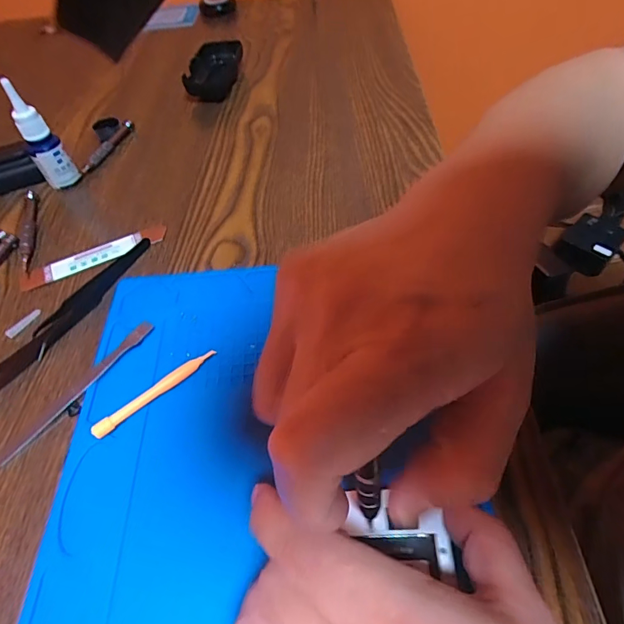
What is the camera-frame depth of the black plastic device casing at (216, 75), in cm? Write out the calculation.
Edge pixels: (213, 41), (213, 102)
True span across the line of sight ~ 7.5 cm
Apparent span = 102 - 41 = 61 px
Focal length ~ 430 px
Depth = focal length * true span / apparent span = 430 * 7.5 / 61 = 52.9 cm
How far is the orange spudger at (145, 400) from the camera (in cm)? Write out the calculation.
Edge pixels: (92, 435), (215, 351)
True span across the line of sight ~ 9.2 cm
Apparent span = sqrt((215 - 92)**2 + (435 - 351)**2) = 149 px
Depth = focal length * true span / apparent span = 430 * 9.2 / 149 = 26.6 cm
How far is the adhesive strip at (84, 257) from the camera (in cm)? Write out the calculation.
Edge pixels: (19, 285), (167, 229)
True span across the line of sight ~ 12.8 cm
Apparent span = sqrt((167 - 19)**2 + (285 - 229)**2) = 158 px
Depth = focal length * true span / apparent span = 430 * 12.8 / 158 = 34.8 cm
